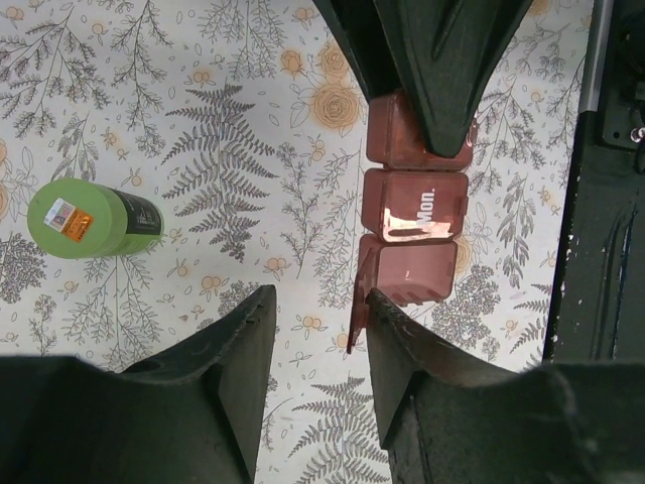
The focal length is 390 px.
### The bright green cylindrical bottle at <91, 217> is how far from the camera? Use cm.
23.8 centimetres

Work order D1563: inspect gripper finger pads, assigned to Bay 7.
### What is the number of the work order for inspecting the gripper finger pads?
The work order number is D1563.

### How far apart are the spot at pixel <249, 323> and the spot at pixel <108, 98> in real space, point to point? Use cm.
32.5 centimetres

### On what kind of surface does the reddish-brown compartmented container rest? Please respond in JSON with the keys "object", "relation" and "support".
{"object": "reddish-brown compartmented container", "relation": "on", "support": "white surface with a botanical print"}

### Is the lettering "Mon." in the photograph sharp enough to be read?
Yes, it is legible.

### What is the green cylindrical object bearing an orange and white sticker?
A bottle

